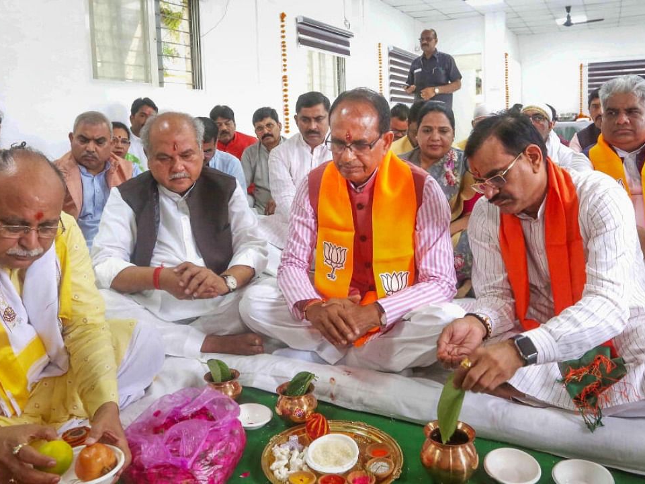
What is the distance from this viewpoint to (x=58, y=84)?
16.0ft

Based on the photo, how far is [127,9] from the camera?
551 centimetres

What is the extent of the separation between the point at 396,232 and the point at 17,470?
1.69 metres

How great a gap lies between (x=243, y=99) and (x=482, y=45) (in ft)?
23.9

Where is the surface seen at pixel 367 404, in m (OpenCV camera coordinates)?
(0.16, 0.58, 2.20)

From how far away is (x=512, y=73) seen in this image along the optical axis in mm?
14157

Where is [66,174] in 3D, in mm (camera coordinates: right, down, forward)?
(-1782, -471, 4173)

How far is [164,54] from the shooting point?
6.00m

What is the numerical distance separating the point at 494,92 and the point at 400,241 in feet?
35.7

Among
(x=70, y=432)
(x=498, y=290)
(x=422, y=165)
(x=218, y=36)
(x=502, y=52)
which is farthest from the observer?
(x=502, y=52)

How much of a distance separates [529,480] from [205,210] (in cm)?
187

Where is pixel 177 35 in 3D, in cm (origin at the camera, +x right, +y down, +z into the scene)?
(-148, -210, 617)

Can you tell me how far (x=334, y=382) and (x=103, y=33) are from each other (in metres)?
4.32

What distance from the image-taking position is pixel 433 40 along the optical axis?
7938mm

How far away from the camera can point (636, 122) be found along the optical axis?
9.89ft

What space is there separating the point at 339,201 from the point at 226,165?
2366 mm

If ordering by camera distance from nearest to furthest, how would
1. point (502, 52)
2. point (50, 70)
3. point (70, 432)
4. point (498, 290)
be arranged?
point (70, 432)
point (498, 290)
point (50, 70)
point (502, 52)

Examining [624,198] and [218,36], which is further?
[218,36]

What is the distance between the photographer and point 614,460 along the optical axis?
1831 mm

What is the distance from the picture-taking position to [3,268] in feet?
5.41

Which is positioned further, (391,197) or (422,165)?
(422,165)

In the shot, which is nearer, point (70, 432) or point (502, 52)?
point (70, 432)

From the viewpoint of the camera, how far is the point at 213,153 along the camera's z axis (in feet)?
15.8
